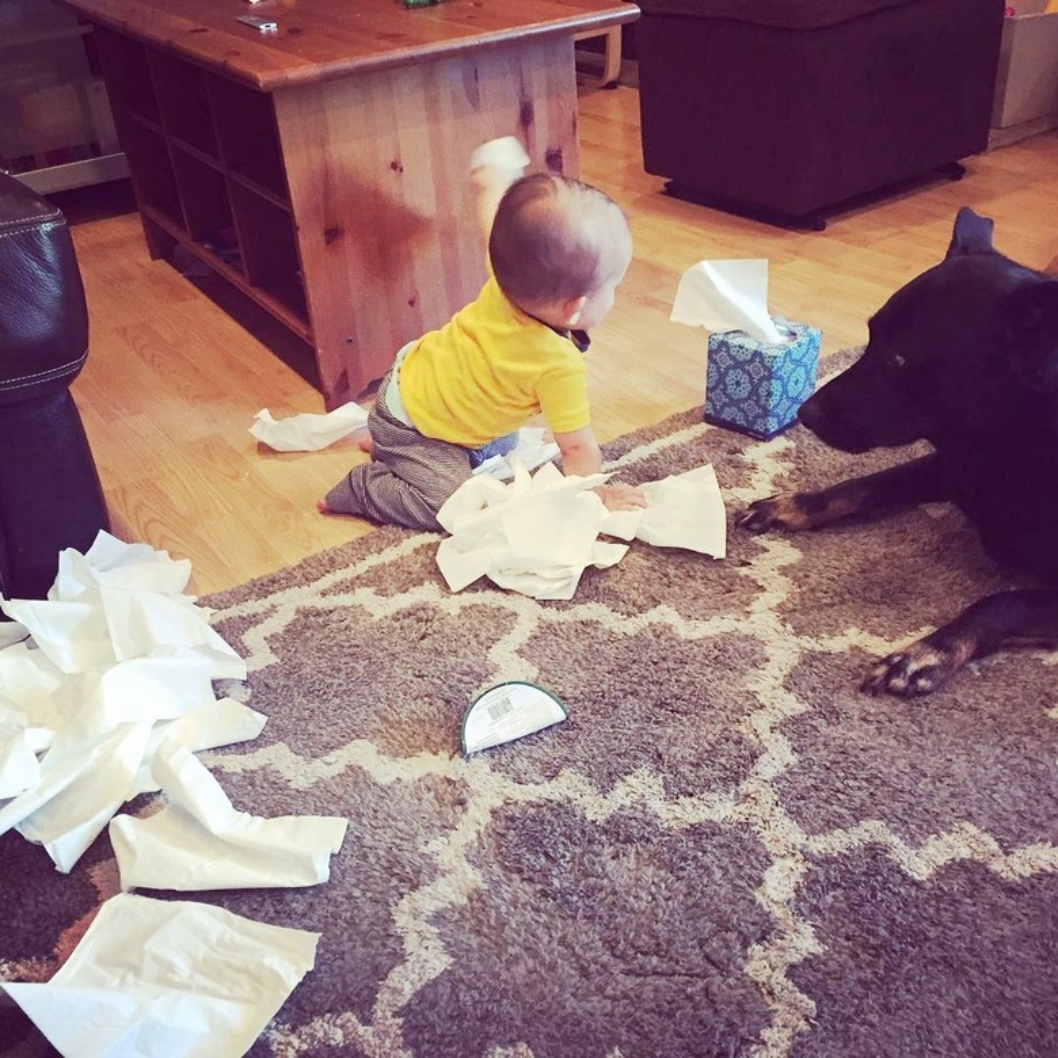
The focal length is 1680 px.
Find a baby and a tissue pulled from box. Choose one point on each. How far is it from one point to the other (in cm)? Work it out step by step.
Baby: at (499, 356), depth: about 185.3 cm
Tissue pulled from box: at (727, 299), depth: about 201.1 cm
Offset across the image: about 28.3 cm
Depth offset = 201.1 - 185.3 = 15.8 cm
Distance = sqrt(offset across the image^2 + depth offset^2) = sqrt(28.3^2 + 15.8^2) = 32.4 cm
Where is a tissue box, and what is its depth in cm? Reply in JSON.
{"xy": [760, 379], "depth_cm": 196.5}
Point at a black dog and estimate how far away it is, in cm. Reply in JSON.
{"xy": [973, 429], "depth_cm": 168.5}
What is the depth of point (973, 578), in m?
1.757
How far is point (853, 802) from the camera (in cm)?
151.1
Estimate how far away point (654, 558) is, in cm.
181.8
